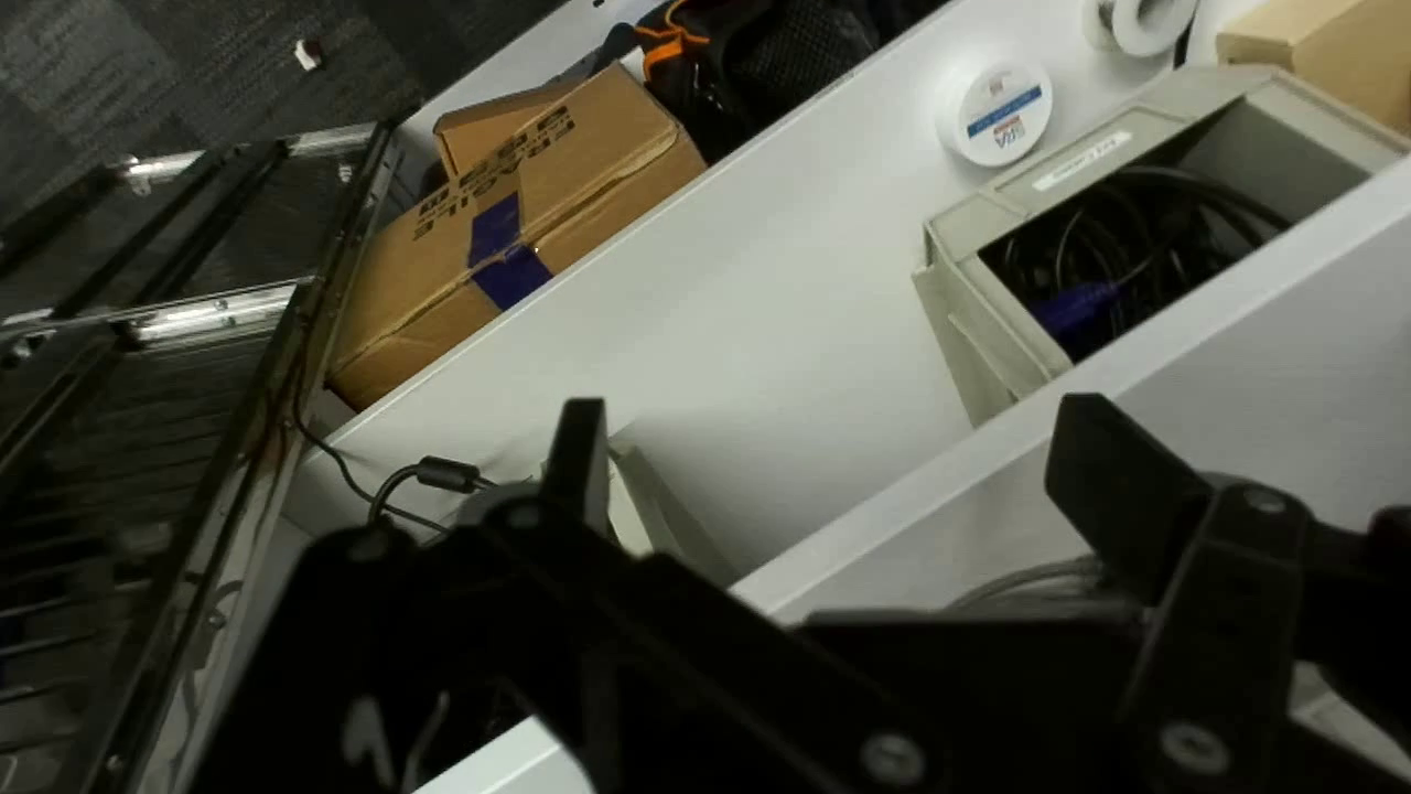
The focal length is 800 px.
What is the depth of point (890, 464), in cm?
64.9
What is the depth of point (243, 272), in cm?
74.3
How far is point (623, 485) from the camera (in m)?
0.55
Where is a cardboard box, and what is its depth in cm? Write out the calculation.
Pixel: (600, 158)
Endpoints: (334, 348), (665, 111)
Apparent size = √((665 - 334)² + (348 - 111)²) = 407 px
Actual size ≈ 32.6 cm
Depth = focal length × actual size / apparent size = 800 × 32.6 / 407 = 64.1 cm
